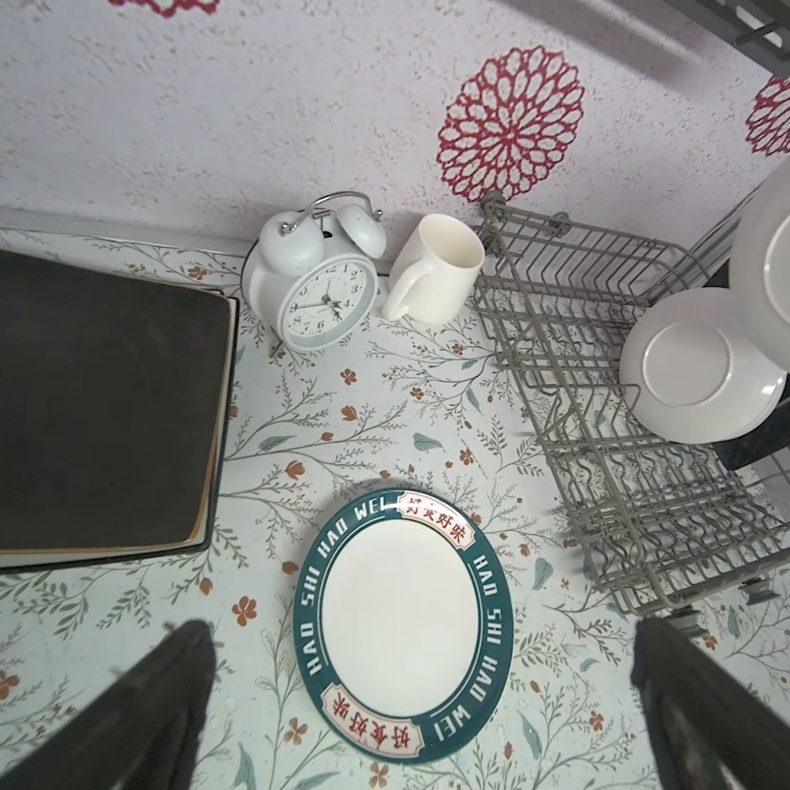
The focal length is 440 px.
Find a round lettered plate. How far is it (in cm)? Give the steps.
Location: (404, 602)
Endpoints: (293, 625), (513, 625)
Size in the image = 513 - 293 = 220 px
Real size ≈ 17.0 cm
Depth = focal length × real size / size in the image = 440 × 17.0 / 220 = 34.0 cm
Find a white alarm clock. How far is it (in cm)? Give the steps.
Location: (307, 281)
Endpoints: (247, 301), (384, 248)
Size in the image = √((384 - 247)² + (301 - 248)²) = 147 px
Real size ≈ 11.5 cm
Depth = focal length × real size / size in the image = 440 × 11.5 / 147 = 34.4 cm
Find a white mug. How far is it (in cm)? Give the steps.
Location: (439, 261)
Endpoints: (413, 319), (458, 220)
Size in the image = √((458 - 413)² + (319 - 220)²) = 109 px
Real size ≈ 11.3 cm
Depth = focal length × real size / size in the image = 440 × 11.3 / 109 = 45.6 cm
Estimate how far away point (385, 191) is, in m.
0.492
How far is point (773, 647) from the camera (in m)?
0.493
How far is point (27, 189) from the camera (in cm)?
38.5
